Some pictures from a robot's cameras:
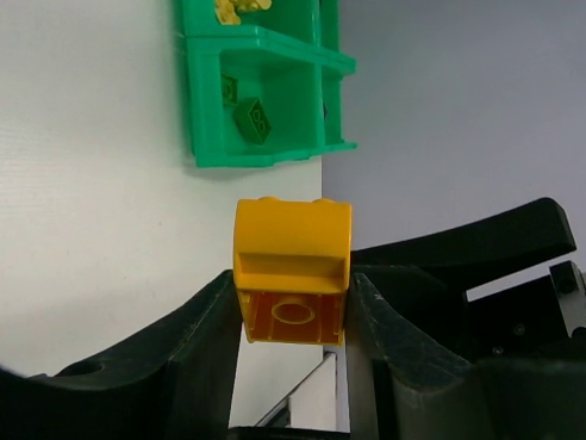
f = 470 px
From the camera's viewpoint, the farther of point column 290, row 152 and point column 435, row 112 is point column 435, row 112.
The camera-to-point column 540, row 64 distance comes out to 671 millimeters.
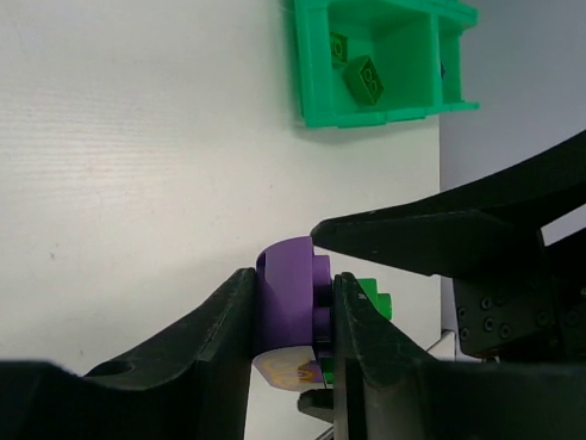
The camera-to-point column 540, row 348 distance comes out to 174 millimeters.
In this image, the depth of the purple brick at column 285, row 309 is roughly 122 millimeters.
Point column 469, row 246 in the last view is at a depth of 187 millimeters.
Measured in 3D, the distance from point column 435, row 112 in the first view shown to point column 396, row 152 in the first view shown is 88 millimeters.
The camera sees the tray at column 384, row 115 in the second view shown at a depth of 440 millimeters.
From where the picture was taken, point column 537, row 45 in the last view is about 663 millimeters away.
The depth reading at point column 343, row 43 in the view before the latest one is 795 millimeters.
